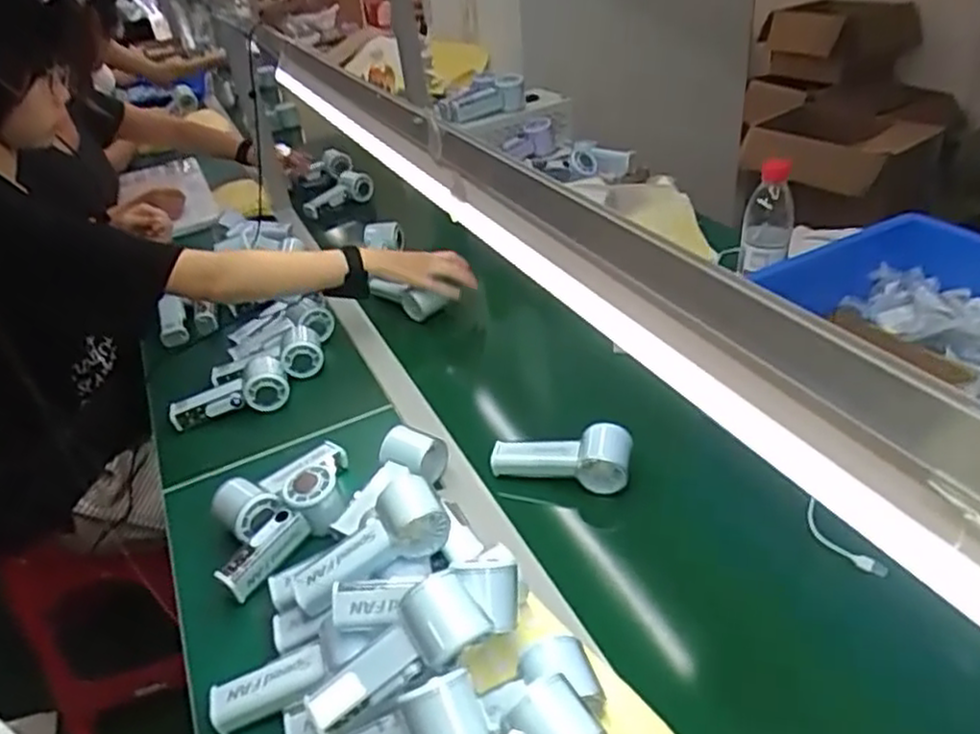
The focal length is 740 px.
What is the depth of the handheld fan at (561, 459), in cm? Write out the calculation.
Endpoints: (494, 444), (630, 463)
Actual size ≈ 15.4 cm
Apparent size = √((630 − 494)² + (463 − 444)²) = 137 px
Distance from the camera = focal length × actual size / apparent size = 740 × 15.4 / 137 = 83.2 cm
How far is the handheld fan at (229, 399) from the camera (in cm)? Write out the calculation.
Endpoints: (169, 406), (288, 379)
Actual size ≈ 16.5 cm
Apparent size = √((288 − 169)² + (406 − 379)²) = 122 px
Distance from the camera = focal length × actual size / apparent size = 740 × 16.5 / 122 = 100.1 cm
